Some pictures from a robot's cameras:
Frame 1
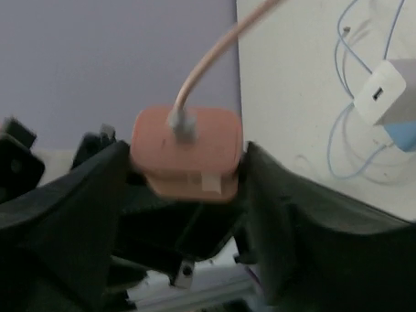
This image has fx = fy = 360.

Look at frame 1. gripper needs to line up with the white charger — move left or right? right
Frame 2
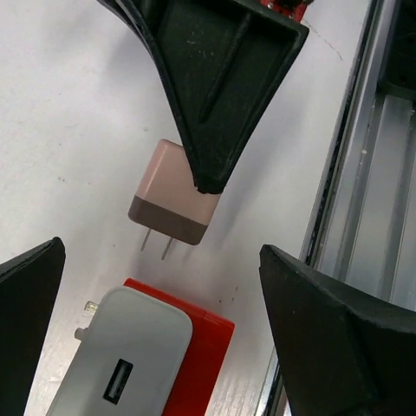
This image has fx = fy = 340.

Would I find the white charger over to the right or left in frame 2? left
